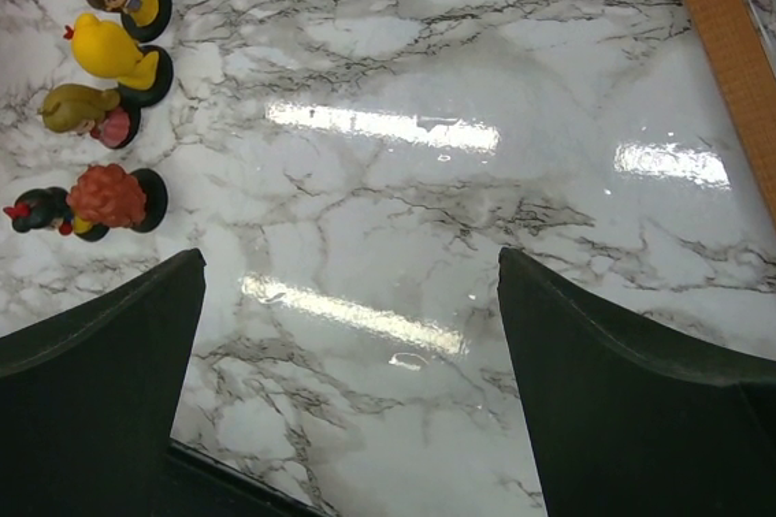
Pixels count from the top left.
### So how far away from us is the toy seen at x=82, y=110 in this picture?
Roughly 35.4 centimeters.

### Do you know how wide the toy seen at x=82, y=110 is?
Roughly 3.1 centimeters.

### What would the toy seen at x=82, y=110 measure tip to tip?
Roughly 6.2 centimeters.

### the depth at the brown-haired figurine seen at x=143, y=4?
Roughly 37.3 centimeters.

